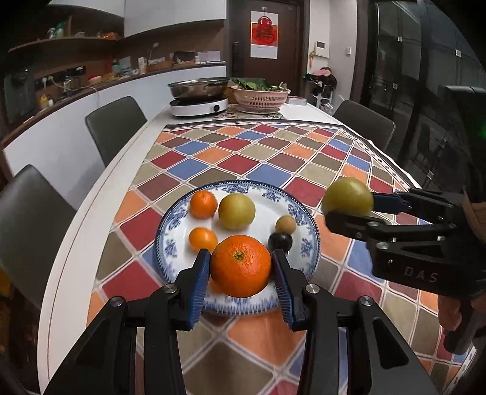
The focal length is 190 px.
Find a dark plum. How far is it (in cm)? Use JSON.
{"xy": [280, 241], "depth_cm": 21.4}
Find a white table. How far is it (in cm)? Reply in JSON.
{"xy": [91, 213], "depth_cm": 27.6}
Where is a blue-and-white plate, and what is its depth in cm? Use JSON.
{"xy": [301, 243], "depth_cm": 23.0}
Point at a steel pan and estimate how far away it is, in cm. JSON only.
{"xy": [199, 91], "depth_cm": 59.0}
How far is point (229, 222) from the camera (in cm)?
23.3
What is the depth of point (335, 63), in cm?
145.8
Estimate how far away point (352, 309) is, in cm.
6.3
